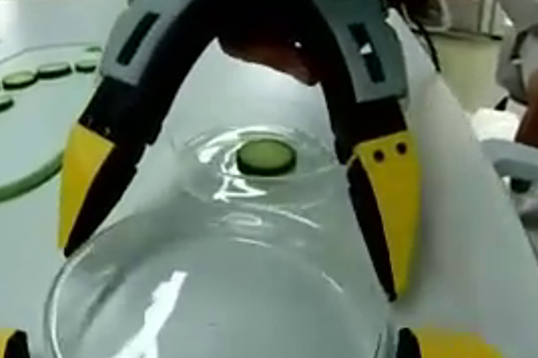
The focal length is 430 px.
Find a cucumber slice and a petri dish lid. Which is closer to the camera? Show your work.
Cucumber slice: pixel (261, 157), depth: about 22.9 cm
Petri dish lid: pixel (217, 330), depth: about 13.1 cm
Depths: 13.1 < 22.9
Closer: petri dish lid
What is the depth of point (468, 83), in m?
2.725
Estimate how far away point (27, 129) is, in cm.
26.2
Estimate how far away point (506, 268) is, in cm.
14.3
